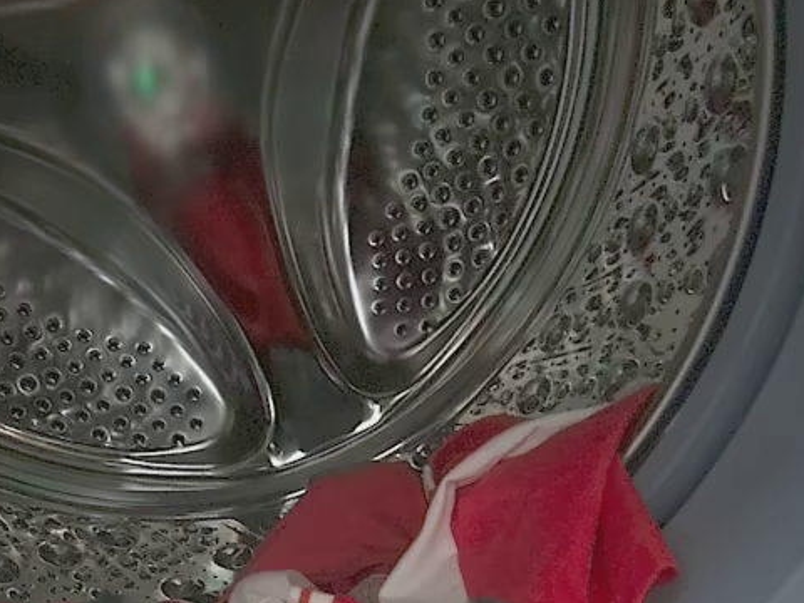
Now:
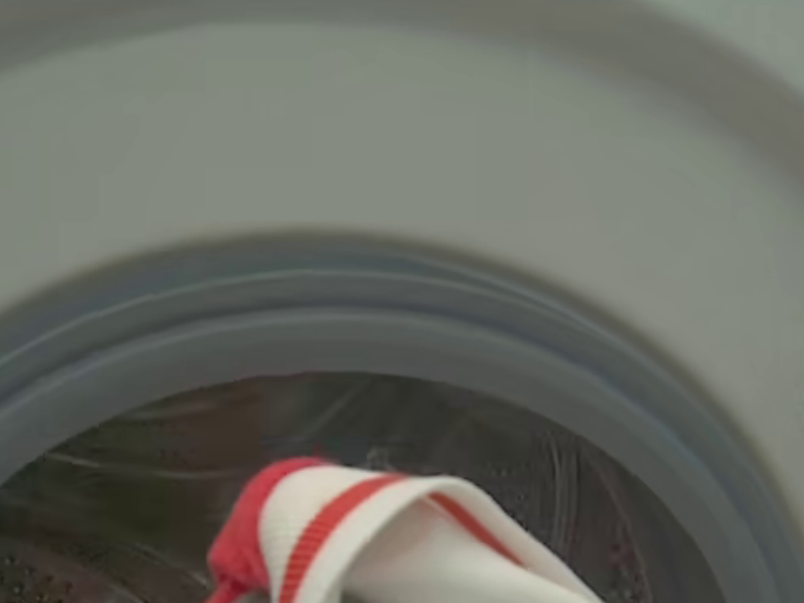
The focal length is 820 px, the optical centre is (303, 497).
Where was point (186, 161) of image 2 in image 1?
out of view
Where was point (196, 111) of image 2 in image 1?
out of view
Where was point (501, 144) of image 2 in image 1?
out of view
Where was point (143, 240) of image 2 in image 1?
out of view
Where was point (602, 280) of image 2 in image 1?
out of view
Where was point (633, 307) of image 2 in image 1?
out of view
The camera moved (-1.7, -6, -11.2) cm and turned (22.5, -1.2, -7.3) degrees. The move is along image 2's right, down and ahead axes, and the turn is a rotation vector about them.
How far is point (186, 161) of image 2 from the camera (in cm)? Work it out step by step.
Same point in image 1: out of view, so can't triangulate
Depth by eye ≈ 18.4 cm
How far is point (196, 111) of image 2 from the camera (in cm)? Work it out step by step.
Same point in image 1: out of view, so can't triangulate
Depth by eye ≈ 18.1 cm
